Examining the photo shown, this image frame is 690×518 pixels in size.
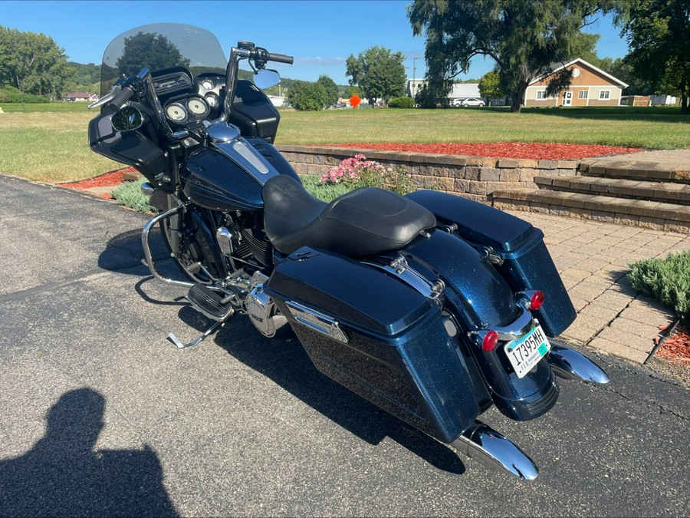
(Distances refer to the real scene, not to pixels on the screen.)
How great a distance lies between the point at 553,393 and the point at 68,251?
5.29 metres

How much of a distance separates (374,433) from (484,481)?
1.87 feet

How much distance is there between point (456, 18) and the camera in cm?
3794

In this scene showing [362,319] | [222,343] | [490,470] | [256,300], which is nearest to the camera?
[362,319]

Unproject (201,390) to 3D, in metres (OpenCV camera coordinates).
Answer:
(-0.83, 0.76, 2.92)

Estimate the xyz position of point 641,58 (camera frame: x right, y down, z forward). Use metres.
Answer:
(19.81, -13.38, 33.62)

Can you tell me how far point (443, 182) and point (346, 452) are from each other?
5.47m

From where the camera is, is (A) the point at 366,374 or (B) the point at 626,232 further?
(B) the point at 626,232

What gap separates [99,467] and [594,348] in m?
2.89

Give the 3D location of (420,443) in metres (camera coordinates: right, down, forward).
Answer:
(0.37, 0.90, 2.44)

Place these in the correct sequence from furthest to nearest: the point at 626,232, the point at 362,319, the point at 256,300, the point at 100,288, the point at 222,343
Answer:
1. the point at 626,232
2. the point at 100,288
3. the point at 222,343
4. the point at 256,300
5. the point at 362,319

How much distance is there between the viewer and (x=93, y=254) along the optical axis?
17.9ft

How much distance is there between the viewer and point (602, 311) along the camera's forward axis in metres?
3.72

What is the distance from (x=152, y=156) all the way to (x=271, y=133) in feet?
3.03

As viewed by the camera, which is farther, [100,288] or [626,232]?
[626,232]

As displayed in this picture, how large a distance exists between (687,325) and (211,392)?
125 inches

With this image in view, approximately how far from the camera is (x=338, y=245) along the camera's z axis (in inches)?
90.2

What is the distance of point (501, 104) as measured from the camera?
78000 mm

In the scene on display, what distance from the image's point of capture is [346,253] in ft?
7.47

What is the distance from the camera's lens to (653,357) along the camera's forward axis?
3.08 meters

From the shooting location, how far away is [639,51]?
110ft

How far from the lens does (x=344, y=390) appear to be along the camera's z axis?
2883 mm

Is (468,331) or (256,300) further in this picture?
(256,300)
